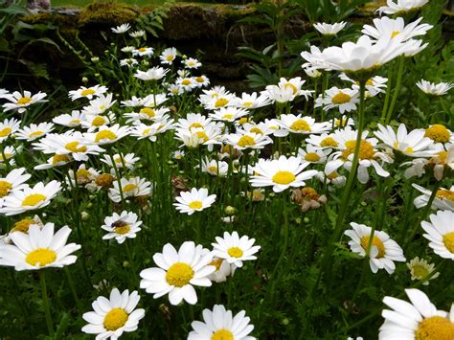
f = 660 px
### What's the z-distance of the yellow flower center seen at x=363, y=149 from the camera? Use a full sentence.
The estimated depth of the yellow flower center seen at x=363, y=149 from the camera is 329 mm.

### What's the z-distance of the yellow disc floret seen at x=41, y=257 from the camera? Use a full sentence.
The estimated depth of the yellow disc floret seen at x=41, y=257 from the camera is 294 mm.

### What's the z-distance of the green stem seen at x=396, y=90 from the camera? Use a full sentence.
The estimated depth of the green stem seen at x=396, y=90 from the camera is 351 mm.

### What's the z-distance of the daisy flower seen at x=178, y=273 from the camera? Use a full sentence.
The estimated depth of the daisy flower seen at x=178, y=273 from the camera is 295 mm.

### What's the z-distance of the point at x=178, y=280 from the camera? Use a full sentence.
The estimated depth of the point at x=178, y=280 from the camera is 294 mm.

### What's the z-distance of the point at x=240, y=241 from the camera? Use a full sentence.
The estimated depth of the point at x=240, y=241 from the camera is 332 mm.

